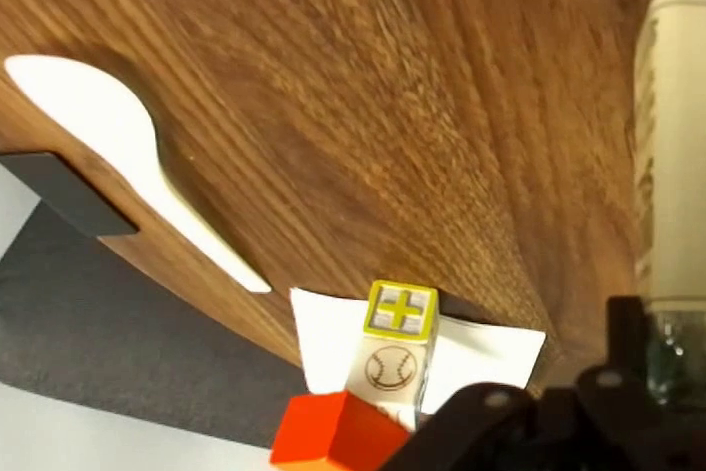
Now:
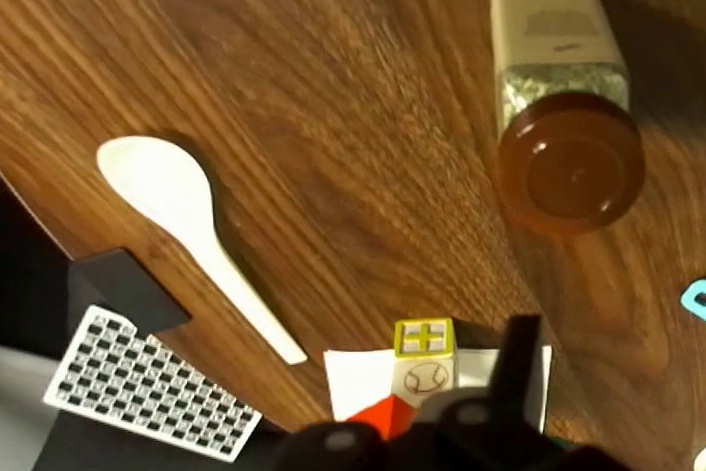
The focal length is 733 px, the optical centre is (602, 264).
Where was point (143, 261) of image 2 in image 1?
[79, 169]
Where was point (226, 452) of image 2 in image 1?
hidden
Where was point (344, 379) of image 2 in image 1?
[310, 319]
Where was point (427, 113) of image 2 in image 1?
[435, 96]
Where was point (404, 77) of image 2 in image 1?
[410, 52]
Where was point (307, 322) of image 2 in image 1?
[272, 259]
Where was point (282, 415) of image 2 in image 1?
[242, 326]
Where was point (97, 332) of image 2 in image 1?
hidden
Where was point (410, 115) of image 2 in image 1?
[413, 94]
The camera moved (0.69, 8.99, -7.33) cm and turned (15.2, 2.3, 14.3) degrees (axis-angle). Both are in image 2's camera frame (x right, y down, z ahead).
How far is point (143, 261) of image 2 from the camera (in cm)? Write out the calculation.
Same point in image 1: (79, 169)
Lens distortion: small
With the camera's turn undone = (79, 169) rotated by (-15.2, -2.3, -14.3) degrees = (37, 507)
Disparity in y = 507 − 261 = 246 px
Pixels from centre = 507 − 264 = 243 px
Depth = (focal length × move down − pixels from centre × move ahead) / disparity = (733 × 8.99 − 243 × (-7.33)) / 246 = (6589.67 − (-1781.19)) / 246 = 8370.86 / 246 = 34.0 cm
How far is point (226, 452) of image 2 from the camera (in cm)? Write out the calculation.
Same point in image 1: hidden, so can't triangulate
Depth ≈ 134.8 cm
